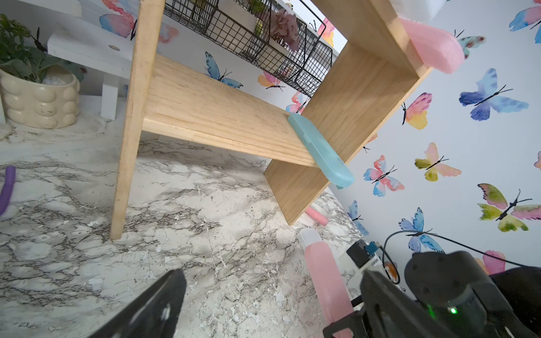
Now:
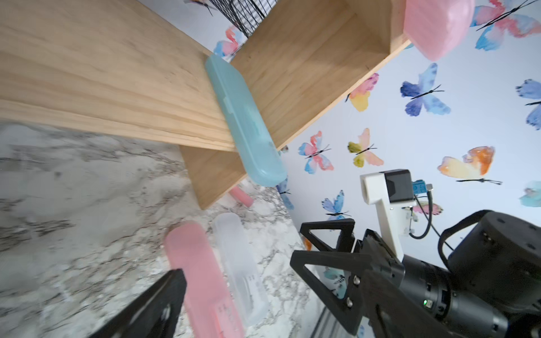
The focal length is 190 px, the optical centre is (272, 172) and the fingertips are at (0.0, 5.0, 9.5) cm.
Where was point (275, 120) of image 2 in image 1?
[339, 145]
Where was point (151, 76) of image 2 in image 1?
[268, 129]
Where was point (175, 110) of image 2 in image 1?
[281, 143]
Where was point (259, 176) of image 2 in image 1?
[336, 178]
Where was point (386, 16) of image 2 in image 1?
[405, 59]
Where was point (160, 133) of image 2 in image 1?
[278, 153]
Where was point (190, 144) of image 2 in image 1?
[290, 161]
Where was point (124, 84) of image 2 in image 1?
[259, 133]
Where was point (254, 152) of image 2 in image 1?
[329, 163]
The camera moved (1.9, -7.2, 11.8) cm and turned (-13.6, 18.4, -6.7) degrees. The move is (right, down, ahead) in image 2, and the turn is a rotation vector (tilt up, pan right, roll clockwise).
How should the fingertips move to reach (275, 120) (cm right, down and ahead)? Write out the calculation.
Match in image 1: (339, 145)
Lens distortion: small, but non-square pixels can throw off triangulation
Depth by eye ≈ 32.7 cm
Right of the camera ≈ 0.5 cm
Down from the camera ≈ -8.3 cm
From the fingertips = (right, down, depth) - fingertips = (0.5, -8.3, 32.7) - (0.0, 5.0, 9.5) = (0.5, -13.3, 23.2) cm
Between the fingers? no
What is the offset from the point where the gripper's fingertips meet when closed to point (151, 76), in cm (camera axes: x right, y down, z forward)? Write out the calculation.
Match in image 1: (268, 129)
Lens distortion: small
Corrected for the turn = (268, 129) rotated by (13.6, -18.4, 6.7) degrees = (210, 69)
Shift in x = 210 - 151 = 59 px
Pixels from centre = 210 - 272 = -62 px
Depth = (focal length · move right - pixels from centre · move ahead) / shift = (190 · 1.9 - (-62) · 11.8) / 59 = (361 - (-731.6)) / 59 = 1092.6 / 59 = 18.5 cm
Right of the camera ≈ -11.9 cm
Down from the camera ≈ -8.8 cm
From the fingertips = (right, down, depth) - fingertips = (-11.9, -8.8, 18.5) - (0.0, 5.0, 9.5) = (-11.9, -13.8, 9.0) cm
Between the fingers? no
